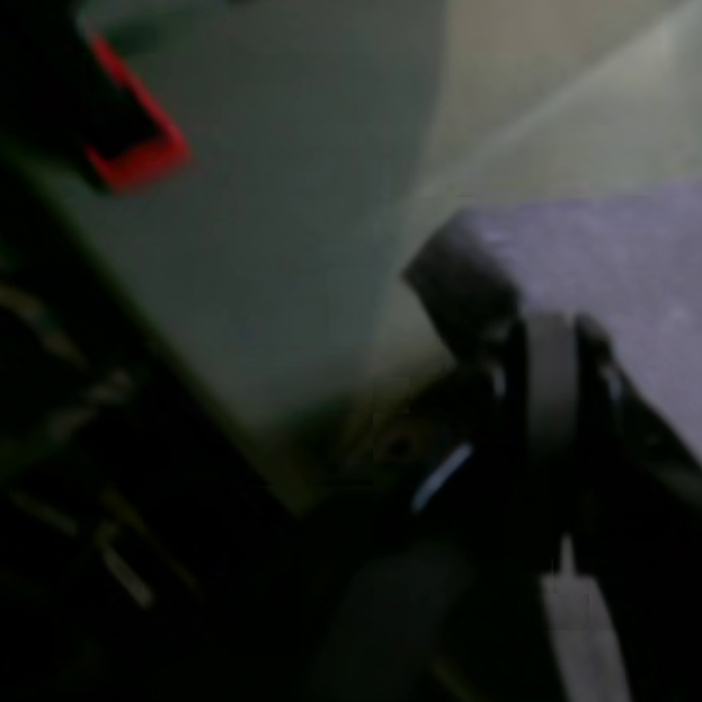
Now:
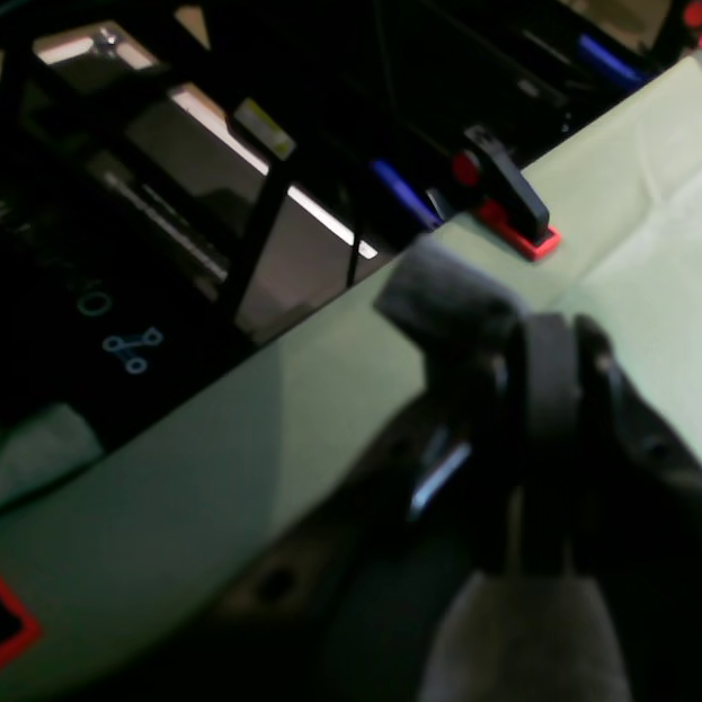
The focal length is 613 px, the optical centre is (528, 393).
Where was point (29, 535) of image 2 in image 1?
[163, 53]
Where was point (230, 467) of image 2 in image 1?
[387, 25]
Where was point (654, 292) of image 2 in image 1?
out of view
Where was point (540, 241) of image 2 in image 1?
out of view
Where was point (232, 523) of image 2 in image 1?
[391, 86]
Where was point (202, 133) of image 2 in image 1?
out of view
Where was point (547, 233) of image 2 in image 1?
out of view
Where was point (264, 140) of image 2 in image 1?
out of view
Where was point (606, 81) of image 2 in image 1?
out of view
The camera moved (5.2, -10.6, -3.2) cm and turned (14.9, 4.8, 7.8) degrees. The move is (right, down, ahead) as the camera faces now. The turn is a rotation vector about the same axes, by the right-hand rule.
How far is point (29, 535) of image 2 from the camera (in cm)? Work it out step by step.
In image 1: (163, 53)
Lens distortion: small
Corrected for the turn = (163, 53) rotated by (-14.9, -4.8, -7.8) degrees = (97, 278)
Disparity in y = 278 - 535 = -257 px
Pixels from centre = 278 - 393 = -115 px
Depth = (focal length × move down - pixels from centre × move ahead) / disparity = (613 × (-10.6) - (-115) × (-3.2)) / (-257) = (-6497.8 - 368) / (-257) = -6865.8 / (-257) = 26.7 cm
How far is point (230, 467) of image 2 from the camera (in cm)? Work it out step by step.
In image 1: (387, 25)
Lens distortion: small
Corrected for the turn = (387, 25) rotated by (-14.9, -4.8, -7.8) degrees = (315, 233)
Disparity in y = 233 - 467 = -234 px
Pixels from centre = 233 - 393 = -160 px
Depth = (focal length × move down - pixels from centre × move ahead) / disparity = (613 × (-10.6) - (-160) × (-3.2)) / (-234) = (-6497.8 - 512) / (-234) = -7009.8 / (-234) = 30.0 cm
